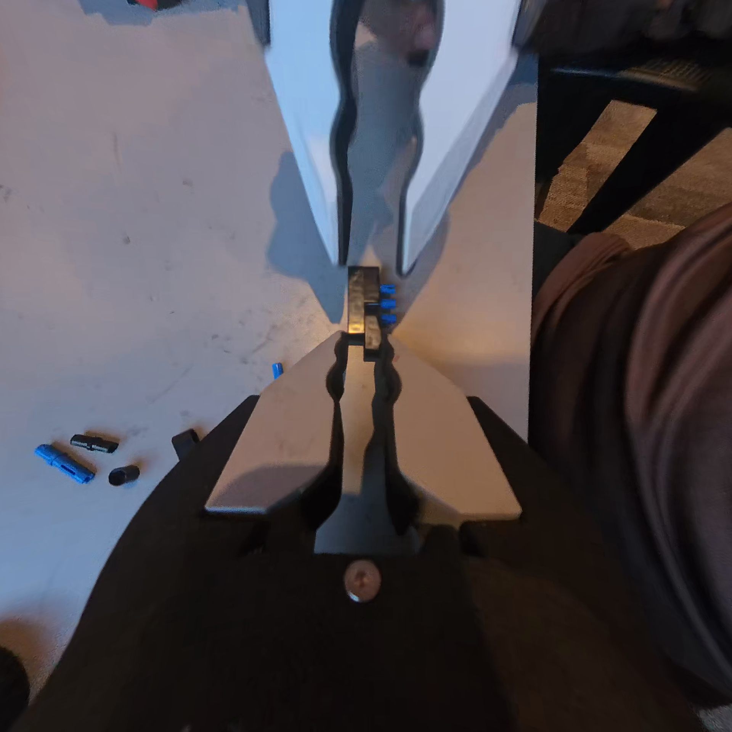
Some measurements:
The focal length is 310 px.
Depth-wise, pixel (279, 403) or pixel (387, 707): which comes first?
pixel (387, 707)
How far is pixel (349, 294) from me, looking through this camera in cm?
14.7 cm
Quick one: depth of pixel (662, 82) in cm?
20.4 cm
